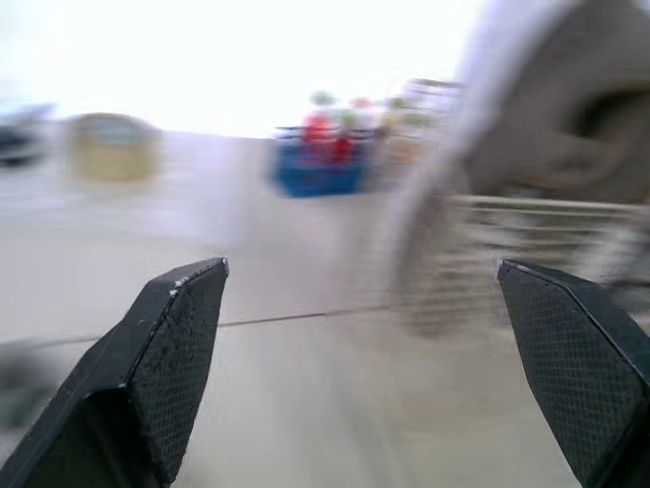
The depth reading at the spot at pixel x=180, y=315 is 7 cm.
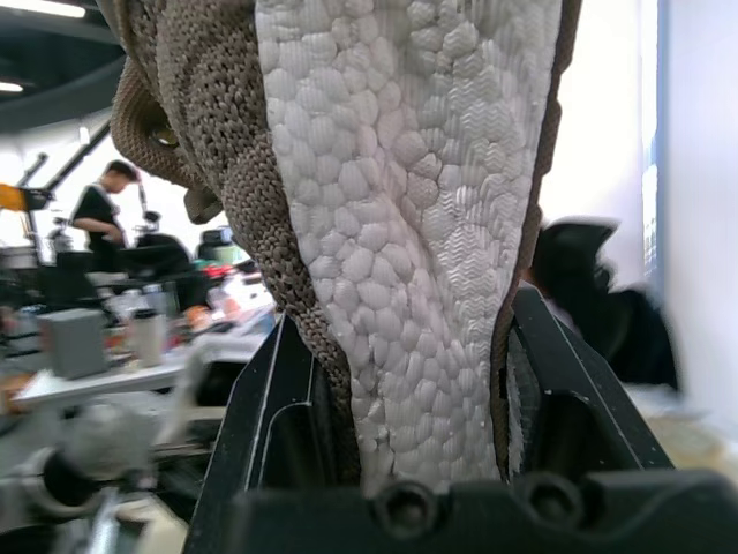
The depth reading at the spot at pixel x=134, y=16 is 7 cm.
